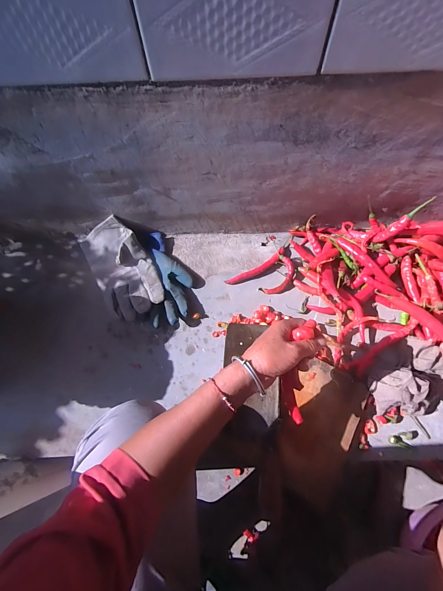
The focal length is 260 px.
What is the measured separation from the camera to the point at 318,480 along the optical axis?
42.7 centimetres

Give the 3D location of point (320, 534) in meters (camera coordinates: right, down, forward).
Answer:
(0.221, 0.534, 0.586)

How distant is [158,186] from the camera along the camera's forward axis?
1.598ft

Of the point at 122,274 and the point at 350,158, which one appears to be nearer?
the point at 350,158

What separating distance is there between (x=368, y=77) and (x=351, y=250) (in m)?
0.287

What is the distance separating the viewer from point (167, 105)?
35.9cm

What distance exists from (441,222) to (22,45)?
2.498ft

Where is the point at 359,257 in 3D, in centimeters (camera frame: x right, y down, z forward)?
(27.7, -7.6, 52.7)

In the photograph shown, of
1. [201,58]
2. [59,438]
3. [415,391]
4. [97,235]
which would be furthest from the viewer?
[97,235]

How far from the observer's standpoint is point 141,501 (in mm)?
261

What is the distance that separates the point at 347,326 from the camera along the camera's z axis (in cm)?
51.1

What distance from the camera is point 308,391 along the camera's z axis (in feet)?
1.531

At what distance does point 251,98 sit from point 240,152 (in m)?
0.077

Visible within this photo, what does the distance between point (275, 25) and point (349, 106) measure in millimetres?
143

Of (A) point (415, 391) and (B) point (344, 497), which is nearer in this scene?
(A) point (415, 391)

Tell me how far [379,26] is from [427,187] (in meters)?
0.313

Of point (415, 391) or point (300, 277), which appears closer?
point (415, 391)

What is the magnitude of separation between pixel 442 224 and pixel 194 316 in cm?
56.0

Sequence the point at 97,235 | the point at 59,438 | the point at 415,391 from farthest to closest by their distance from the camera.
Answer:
the point at 97,235 → the point at 59,438 → the point at 415,391

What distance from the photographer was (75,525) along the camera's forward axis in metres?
0.221

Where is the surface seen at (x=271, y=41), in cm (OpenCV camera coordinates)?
(5.6, -28.6, 29.5)

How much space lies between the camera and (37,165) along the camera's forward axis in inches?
18.03

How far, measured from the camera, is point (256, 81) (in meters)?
0.331
